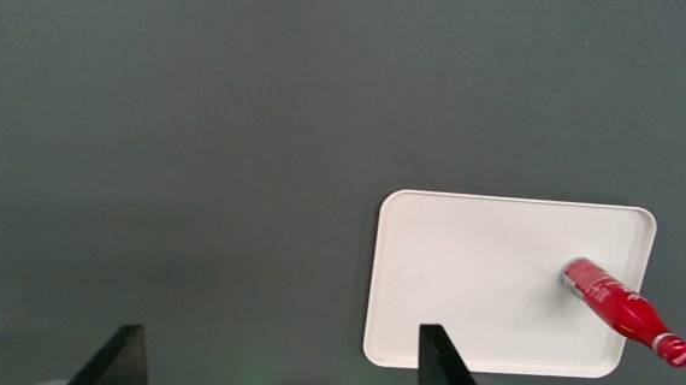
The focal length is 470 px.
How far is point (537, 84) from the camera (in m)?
0.577
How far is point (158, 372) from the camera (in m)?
0.662
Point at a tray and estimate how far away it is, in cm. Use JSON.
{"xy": [482, 283], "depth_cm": 64.1}
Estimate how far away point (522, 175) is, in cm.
60.5
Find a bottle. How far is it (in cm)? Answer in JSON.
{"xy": [619, 308], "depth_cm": 53.0}
